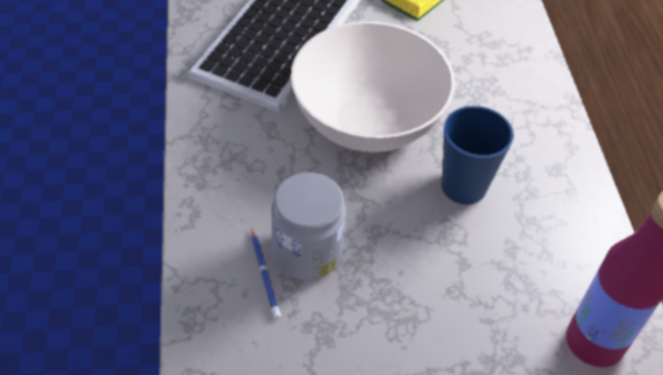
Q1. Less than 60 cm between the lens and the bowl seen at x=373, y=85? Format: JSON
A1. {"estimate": false}

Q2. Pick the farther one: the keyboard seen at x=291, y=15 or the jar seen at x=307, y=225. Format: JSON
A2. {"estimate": "keyboard"}

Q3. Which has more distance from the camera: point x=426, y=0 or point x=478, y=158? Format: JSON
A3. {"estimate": "point x=426, y=0"}

